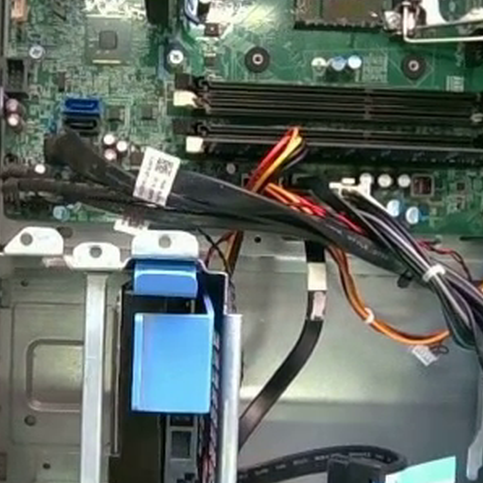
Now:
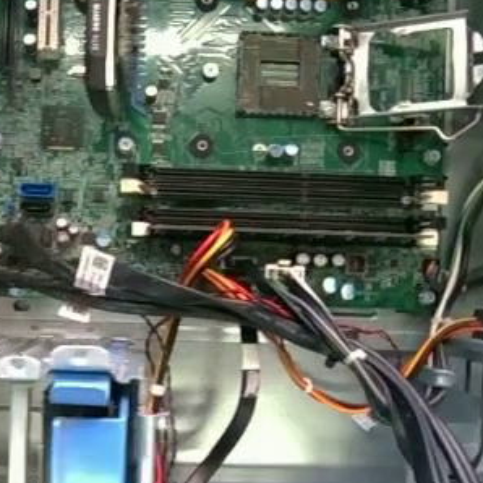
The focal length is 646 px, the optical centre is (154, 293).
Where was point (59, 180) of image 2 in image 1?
[104, 96]
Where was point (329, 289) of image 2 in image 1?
[393, 212]
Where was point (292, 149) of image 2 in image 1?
[355, 62]
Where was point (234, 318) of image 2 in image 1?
[302, 232]
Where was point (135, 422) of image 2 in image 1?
[221, 320]
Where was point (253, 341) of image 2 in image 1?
[321, 260]
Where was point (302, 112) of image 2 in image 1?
[365, 23]
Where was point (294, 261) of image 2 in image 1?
[357, 181]
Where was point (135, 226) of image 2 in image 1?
[189, 141]
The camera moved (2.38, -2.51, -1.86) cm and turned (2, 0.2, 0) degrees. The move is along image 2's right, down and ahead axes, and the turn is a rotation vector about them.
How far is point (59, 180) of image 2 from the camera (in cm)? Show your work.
Match in image 1: (104, 96)
Lens distortion: small
Without the rotation = (104, 96) rotated by (-2, -0.2, 0) degrees = (102, 120)
Disparity in y = 120 − 180 = -60 px
Pixels from centre = 120 − 293 = -173 px
Depth = (focal length × move down − pixels from centre × move ahead) ÷ disparity = (646 × (-2.51) − (-173) × (-1.86)) ÷ (-60) = (-1621.46 − 321.78) ÷ (-60) = -1943.24 ÷ (-60) = 32.4 cm
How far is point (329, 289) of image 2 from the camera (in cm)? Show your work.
Match in image 1: (393, 212)
Lens distortion: small
Without the rotation = (393, 212) rotated by (-2, -0.2, 0) degrees = (390, 235)
Disparity in x = 390 − 329 = 61 px
Pixels from centre = 390 − 154 = 236 px
Depth = (focal length × move right − pixels from centre × move ahead) ÷ disparity = (646 × 2.38 − 236 × (-1.86)) ÷ 61 = (1537.48 − (-438.96)) ÷ 61 = 1976.44 ÷ 61 = 32.4 cm
